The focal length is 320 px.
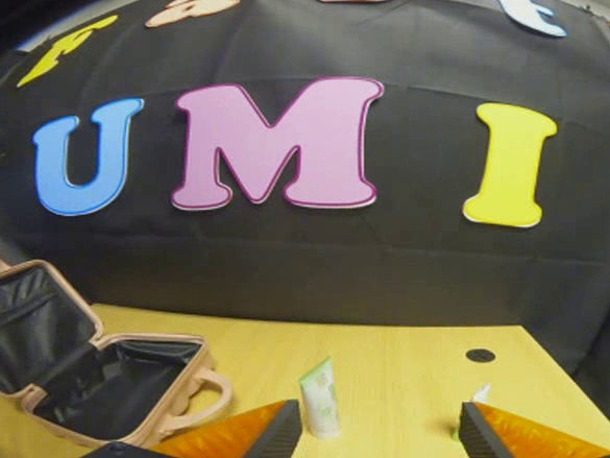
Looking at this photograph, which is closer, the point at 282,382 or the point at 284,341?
the point at 282,382

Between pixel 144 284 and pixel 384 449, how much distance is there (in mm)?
659

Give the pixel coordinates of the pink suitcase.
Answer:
(73, 358)

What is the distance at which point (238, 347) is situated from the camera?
55.6 cm

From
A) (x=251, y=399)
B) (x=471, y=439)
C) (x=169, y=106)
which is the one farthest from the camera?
(x=169, y=106)

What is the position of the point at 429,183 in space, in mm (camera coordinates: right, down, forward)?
(200, -95, 498)

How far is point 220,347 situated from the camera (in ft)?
1.834

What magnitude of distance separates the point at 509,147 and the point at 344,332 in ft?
1.690

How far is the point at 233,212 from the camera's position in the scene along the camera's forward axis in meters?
0.572

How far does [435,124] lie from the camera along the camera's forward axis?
1.522 feet

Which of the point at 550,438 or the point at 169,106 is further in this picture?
the point at 169,106

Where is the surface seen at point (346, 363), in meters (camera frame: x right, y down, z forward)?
(0.064, 0.252, 0.480)

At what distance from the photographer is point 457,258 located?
0.536 metres

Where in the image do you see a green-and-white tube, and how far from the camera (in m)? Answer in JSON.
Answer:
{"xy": [320, 400], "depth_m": 0.285}

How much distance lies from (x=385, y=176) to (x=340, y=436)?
1.453 ft

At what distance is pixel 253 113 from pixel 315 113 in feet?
0.344

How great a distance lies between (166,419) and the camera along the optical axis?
0.286 metres

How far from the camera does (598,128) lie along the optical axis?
0.391 metres

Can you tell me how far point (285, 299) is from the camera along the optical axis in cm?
63.0
